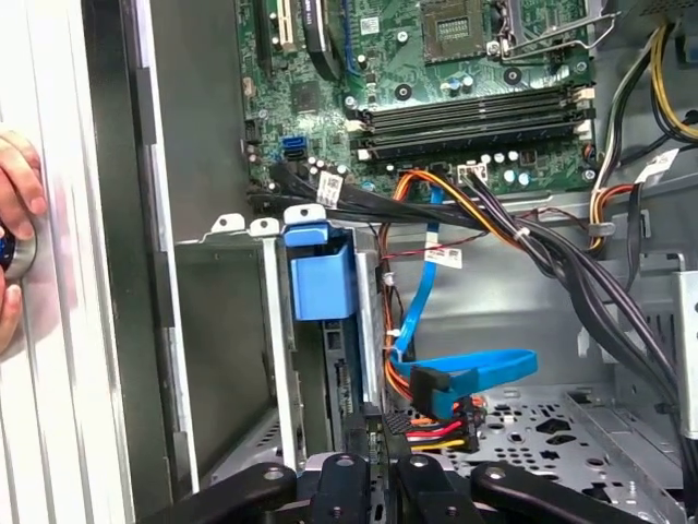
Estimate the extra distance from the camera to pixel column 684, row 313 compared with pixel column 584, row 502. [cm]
5.7 centimeters.
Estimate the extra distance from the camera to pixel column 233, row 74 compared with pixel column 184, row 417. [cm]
13.0 centimeters.
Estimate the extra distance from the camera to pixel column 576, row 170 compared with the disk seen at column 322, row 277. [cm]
11.2 centimeters.
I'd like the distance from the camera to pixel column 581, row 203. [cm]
29.6 centimeters.
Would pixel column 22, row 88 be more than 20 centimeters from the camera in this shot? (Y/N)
Y.
